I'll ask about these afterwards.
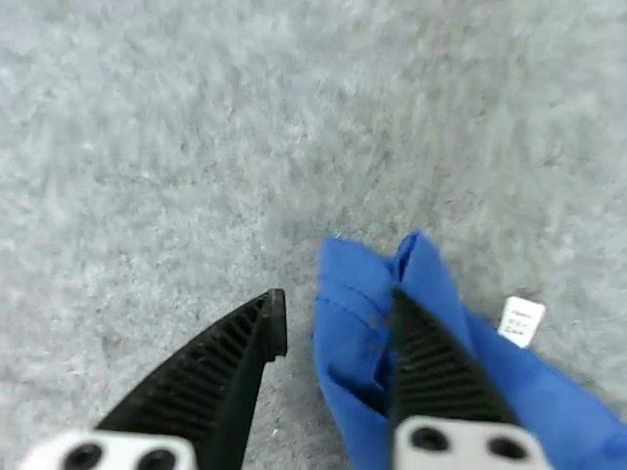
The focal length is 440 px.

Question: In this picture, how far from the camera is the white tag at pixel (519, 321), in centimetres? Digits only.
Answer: 16.5

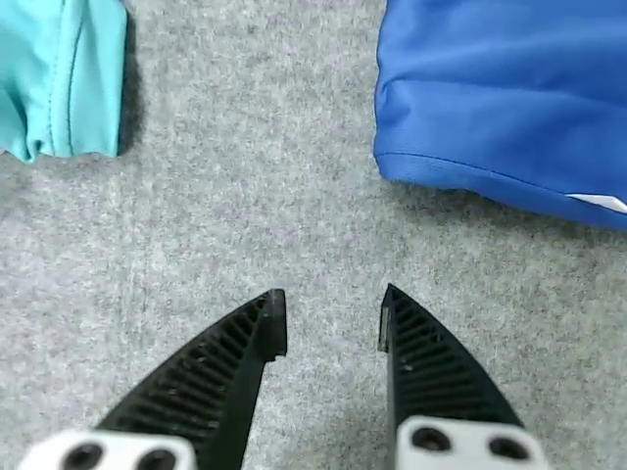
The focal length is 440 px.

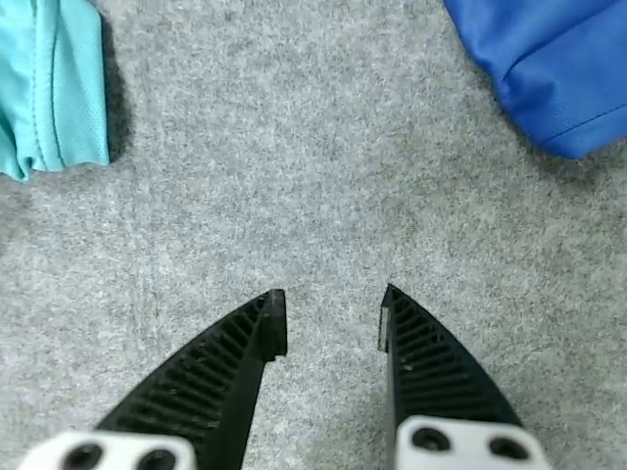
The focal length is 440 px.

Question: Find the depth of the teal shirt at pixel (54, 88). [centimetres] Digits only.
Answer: 18.0

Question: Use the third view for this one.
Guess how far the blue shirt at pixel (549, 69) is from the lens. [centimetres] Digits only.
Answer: 16.5

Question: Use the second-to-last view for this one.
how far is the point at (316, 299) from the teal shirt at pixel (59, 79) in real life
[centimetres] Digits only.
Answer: 14.4

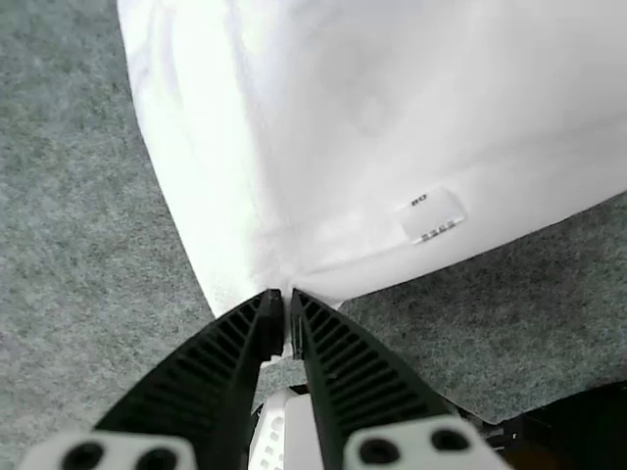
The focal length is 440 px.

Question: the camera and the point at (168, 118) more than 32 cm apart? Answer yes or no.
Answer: no

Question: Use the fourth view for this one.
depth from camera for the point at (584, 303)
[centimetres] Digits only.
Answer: 18.8

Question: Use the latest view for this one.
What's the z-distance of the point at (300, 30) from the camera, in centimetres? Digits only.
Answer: 12.7

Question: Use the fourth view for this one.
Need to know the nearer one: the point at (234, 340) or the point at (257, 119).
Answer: point at (234, 340)

